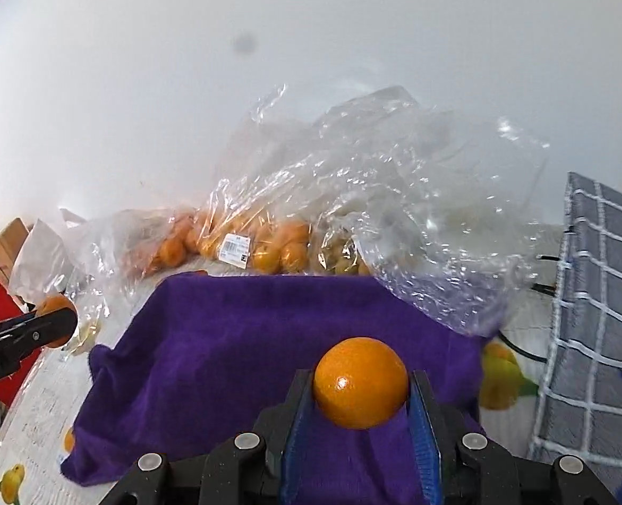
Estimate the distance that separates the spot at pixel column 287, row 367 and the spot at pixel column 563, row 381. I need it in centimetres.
22.2 centimetres.
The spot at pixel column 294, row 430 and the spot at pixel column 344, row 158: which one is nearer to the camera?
The spot at pixel column 294, row 430.
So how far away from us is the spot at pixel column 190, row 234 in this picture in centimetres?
47.3 centimetres.
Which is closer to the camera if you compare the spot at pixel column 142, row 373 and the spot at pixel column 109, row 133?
The spot at pixel column 142, row 373.
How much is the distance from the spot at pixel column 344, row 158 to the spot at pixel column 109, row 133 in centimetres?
43.0 centimetres.
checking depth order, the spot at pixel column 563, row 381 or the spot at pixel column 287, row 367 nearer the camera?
The spot at pixel column 563, row 381.
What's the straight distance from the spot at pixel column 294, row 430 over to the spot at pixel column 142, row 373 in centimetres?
28.0 centimetres.
